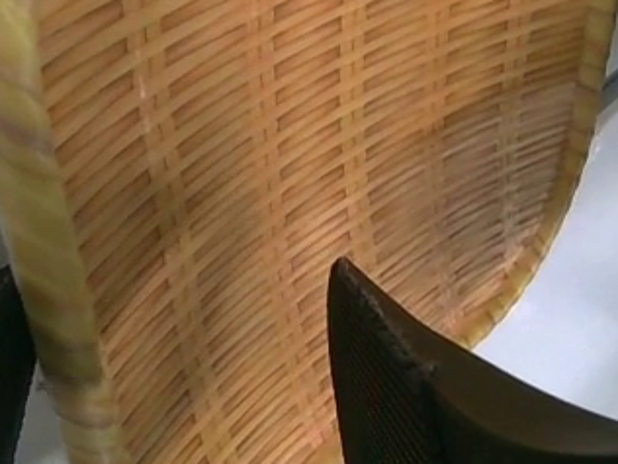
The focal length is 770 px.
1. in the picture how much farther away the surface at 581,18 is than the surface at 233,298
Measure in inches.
3 in.
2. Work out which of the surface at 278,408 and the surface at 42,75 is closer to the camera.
The surface at 42,75.
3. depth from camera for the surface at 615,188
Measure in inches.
14 in.
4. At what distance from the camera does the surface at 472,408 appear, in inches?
3 in.
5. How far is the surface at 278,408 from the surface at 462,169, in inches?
3 in.
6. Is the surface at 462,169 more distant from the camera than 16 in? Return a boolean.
False
